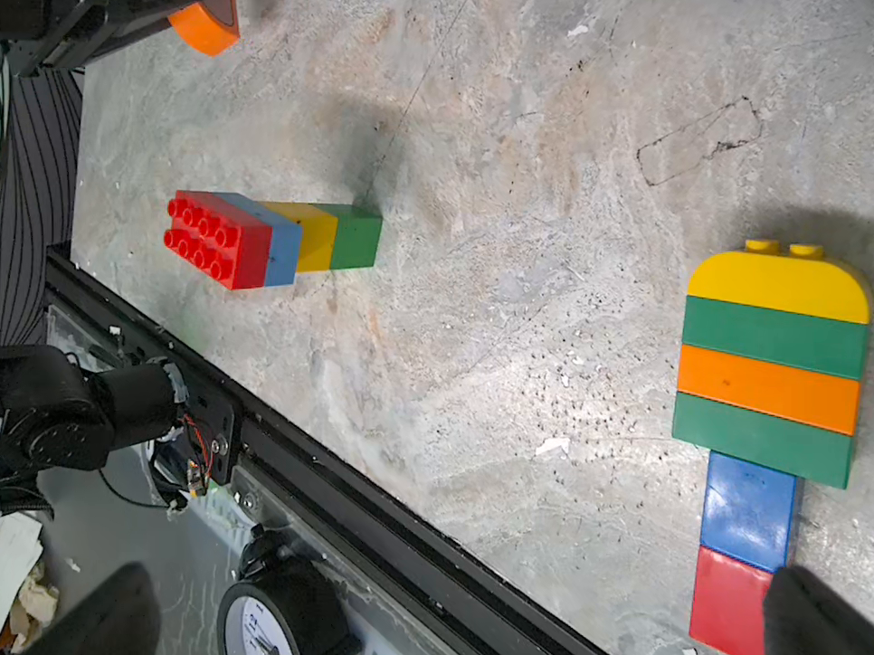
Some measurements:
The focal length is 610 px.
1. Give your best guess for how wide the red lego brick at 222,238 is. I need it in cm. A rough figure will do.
3 centimetres
